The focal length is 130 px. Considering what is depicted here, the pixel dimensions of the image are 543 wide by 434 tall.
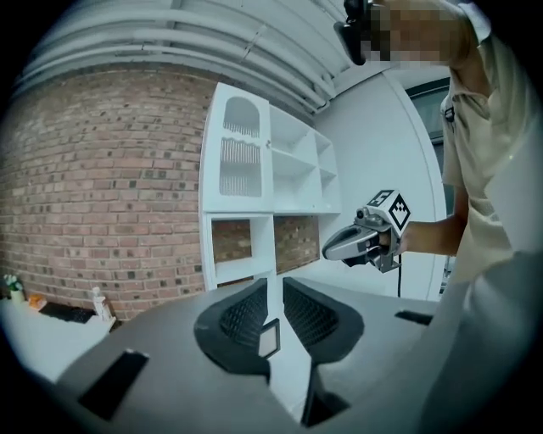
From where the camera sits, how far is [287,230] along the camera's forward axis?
105.4 centimetres

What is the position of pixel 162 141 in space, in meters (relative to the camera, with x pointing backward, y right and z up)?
(-0.550, -0.645, 0.440)

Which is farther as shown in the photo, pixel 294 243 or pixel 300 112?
pixel 300 112

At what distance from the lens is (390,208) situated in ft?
0.626

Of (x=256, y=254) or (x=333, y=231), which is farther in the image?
(x=333, y=231)

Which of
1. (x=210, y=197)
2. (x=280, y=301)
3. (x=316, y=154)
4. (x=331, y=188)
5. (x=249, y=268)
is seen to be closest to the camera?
(x=210, y=197)

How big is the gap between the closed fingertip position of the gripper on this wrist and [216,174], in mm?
447

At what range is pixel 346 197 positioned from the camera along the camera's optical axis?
1.208 meters

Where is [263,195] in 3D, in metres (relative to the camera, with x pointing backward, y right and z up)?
(-0.553, -0.039, 0.089)

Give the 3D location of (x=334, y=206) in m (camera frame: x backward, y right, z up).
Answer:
(-0.991, 0.513, 0.077)

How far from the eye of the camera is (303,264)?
3.758 feet

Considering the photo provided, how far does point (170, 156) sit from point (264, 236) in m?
0.705

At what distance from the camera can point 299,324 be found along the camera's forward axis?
78 millimetres

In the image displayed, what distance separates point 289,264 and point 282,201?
0.543 m

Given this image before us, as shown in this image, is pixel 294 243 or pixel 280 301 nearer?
pixel 280 301

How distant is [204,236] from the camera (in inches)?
16.41

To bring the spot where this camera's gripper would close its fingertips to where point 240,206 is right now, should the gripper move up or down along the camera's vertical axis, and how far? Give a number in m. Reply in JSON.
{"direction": "up", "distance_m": 0.090}

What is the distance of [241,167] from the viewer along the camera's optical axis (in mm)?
510

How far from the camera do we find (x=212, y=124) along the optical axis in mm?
432

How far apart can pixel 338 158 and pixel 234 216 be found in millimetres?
1331

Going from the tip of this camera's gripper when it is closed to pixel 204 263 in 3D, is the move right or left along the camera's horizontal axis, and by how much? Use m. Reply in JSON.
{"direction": "left", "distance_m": 0.252}

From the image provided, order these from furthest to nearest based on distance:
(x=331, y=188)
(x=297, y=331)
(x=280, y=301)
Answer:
(x=331, y=188) → (x=280, y=301) → (x=297, y=331)

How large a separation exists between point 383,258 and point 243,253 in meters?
0.765

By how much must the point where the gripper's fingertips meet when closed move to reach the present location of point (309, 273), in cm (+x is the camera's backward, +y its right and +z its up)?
(-92.6, 31.3, -45.0)

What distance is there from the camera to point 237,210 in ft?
1.582

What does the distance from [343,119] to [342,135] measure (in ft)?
0.661

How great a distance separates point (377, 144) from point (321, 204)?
35.67 inches
